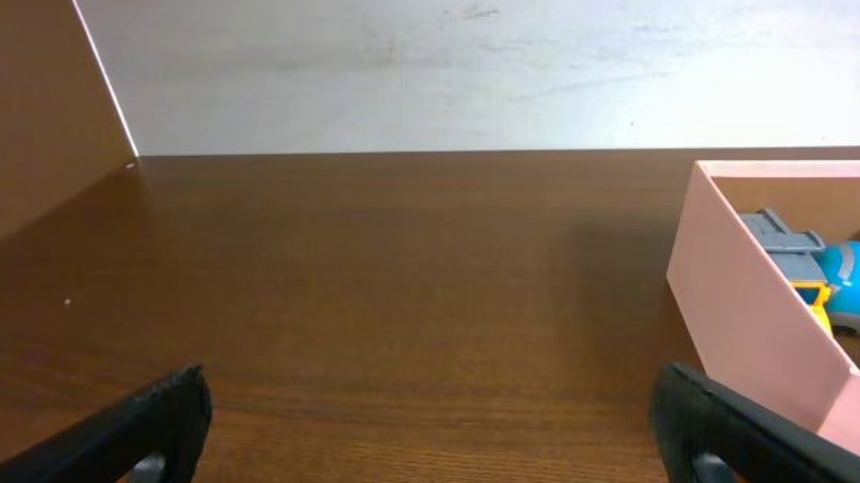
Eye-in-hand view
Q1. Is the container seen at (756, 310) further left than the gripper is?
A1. no

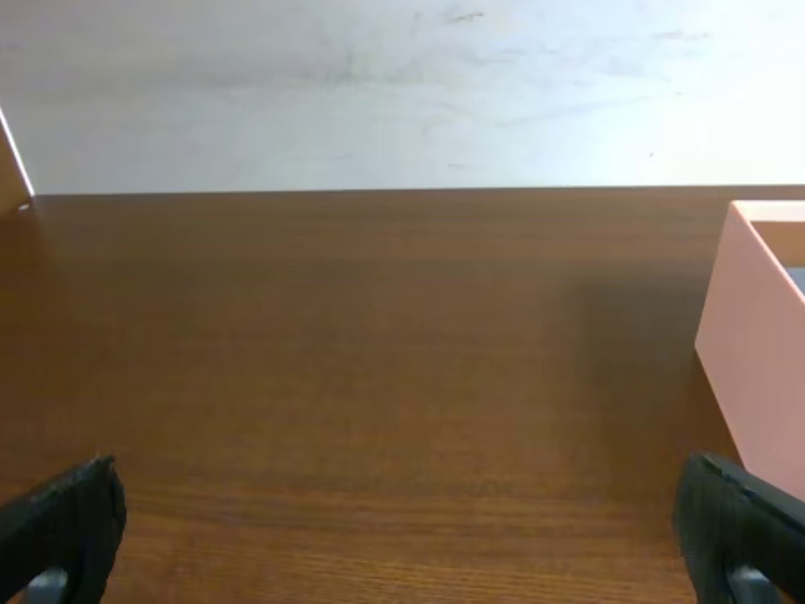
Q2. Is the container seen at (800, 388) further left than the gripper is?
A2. no

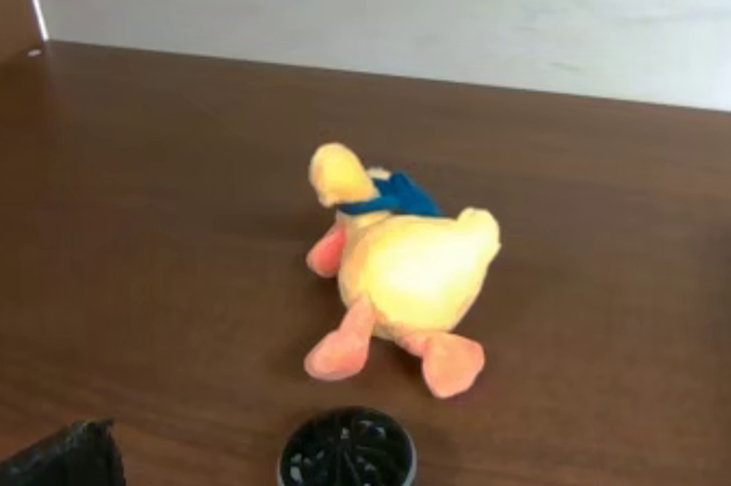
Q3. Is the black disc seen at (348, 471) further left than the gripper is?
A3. yes

